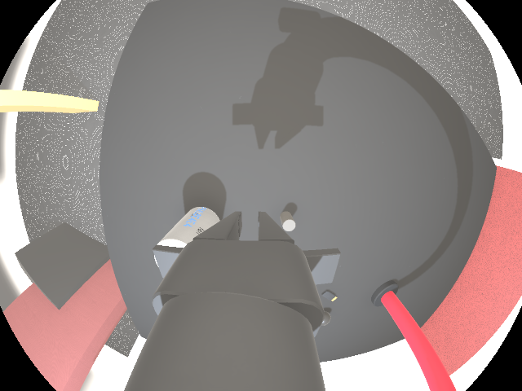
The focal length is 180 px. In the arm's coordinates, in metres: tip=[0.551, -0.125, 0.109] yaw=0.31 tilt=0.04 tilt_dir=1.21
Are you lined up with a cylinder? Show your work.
Cylinder: at (287, 221)
Where the gripper would land: (253, 187)
Offset right in the picture ≈ 0.051 m
Offset up in the picture ≈ -0.043 m
Picture right, in the arm's axes = (cos(yaw), sin(yaw)) = (cos(0.31), sin(0.31)) = (0.952, 0.305)
Picture up, in the arm's axes = (-sin(yaw), cos(yaw)) = (-0.305, 0.952)
Move = offset right × picture right + offset up × picture up = 0.051 × (0.952, 0.305) + (-0.043) × (-0.305, 0.952) = (0.062, -0.025) m
Target = tip + move = (0.551, -0.125) + (0.062, -0.025) = (0.613, -0.150) m
Length of the move = √(0.062² + (-0.025)²) = 0.067 m
Lined up (within 0.02 m)? 0.067 ≥ 0.02, so no
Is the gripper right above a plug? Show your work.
Plug: at (329, 295)
Where the gripper would land: (253, 187)
Offset right in the picture ≈ 0.173 m
Offset up in the picture ≈ -0.255 m
Picture right, in the arm's axes = (cos(yaw), sin(yaw)) = (cos(0.31), sin(0.31)) = (0.952, 0.305)
Picture up, in the arm's axes = (-sin(yaw), cos(yaw)) = (-0.305, 0.952)
Move = offset right × picture right + offset up × picture up = 0.173 × (0.952, 0.305) + (-0.255) × (-0.305, 0.952) = (0.242, -0.190) m
Target = tip + move = (0.551, -0.125) + (0.242, -0.190) = (0.793, -0.315) m
Length of the move = √(0.242² + (-0.190)²) = 0.308 m
Lined up (within 0.02 m)? 0.308 ≥ 0.02, so no
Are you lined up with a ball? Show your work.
Ball: at (326, 318)
Where the gripper would land: (253, 187)
Offset right in the picture ≈ 0.173 m
Offset up in the picture ≈ -0.319 m
Picture right, in the arm's axes = (cos(yaw), sin(yaw)) = (cos(0.31), sin(0.31)) = (0.952, 0.305)
Picture up, in the arm's axes = (-sin(yaw), cos(yaw)) = (-0.305, 0.952)
Move = offset right × picture right + offset up × picture up = 0.173 × (0.952, 0.305) + (-0.319) × (-0.305, 0.952) = (0.262, -0.251) m
Target = tip + move = (0.551, -0.125) + (0.262, -0.251) = (0.813, -0.376) m
Length of the move = √(0.262² + (-0.251)²) = 0.363 m
Lined up (within 0.02 m)? 0.363 ≥ 0.02, so no
